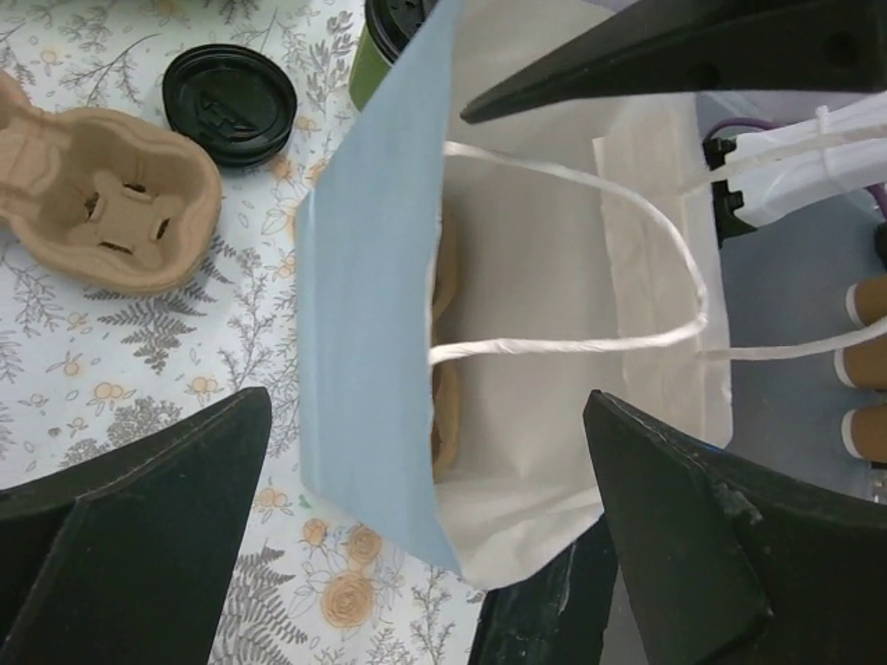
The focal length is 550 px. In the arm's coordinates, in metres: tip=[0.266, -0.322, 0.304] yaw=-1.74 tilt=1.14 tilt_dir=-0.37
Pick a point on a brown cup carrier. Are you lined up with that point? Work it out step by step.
Brown cup carrier: pixel (112, 200)
Spot straight below the gripper: (272, 437)
Offset right in the image ≈ -0.120 m
Offset up in the image ≈ 0.153 m
Image right, in the arm's axes = (cos(yaw), sin(yaw)) = (cos(-1.74), sin(-1.74)) = (-0.168, -0.986)
Image up, in the arm's axes = (-sin(yaw), cos(yaw)) = (0.986, -0.168)
Move = offset right × image right + offset up × image up = -0.120 × (-0.168, -0.986) + 0.153 × (0.986, -0.168) = (0.171, 0.093) m
Goal = tip + move = (0.266, -0.322) + (0.171, 0.093) = (0.437, -0.229) m
Distance to move = √(0.171² + 0.093²) = 0.195 m
Lined up (within 0.02 m)? 0.195 ≥ 0.02, so no
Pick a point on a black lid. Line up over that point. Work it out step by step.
Black lid: pixel (229, 97)
Spot straight below the gripper: (272, 437)
Offset right in the image ≈ -0.055 m
Offset up in the image ≈ 0.248 m
Image right, in the arm's axes = (cos(yaw), sin(yaw)) = (cos(-1.74), sin(-1.74)) = (-0.168, -0.986)
Image up, in the arm's axes = (-sin(yaw), cos(yaw)) = (0.986, -0.168)
Move = offset right × image right + offset up × image up = -0.055 × (-0.168, -0.986) + 0.248 × (0.986, -0.168) = (0.254, 0.013) m
Goal = tip + move = (0.266, -0.322) + (0.254, 0.013) = (0.520, -0.309) m
Distance to move = √(0.254² + 0.013²) = 0.254 m
Lined up to begin with (within 0.02 m)? 0.254 ≥ 0.02, so no
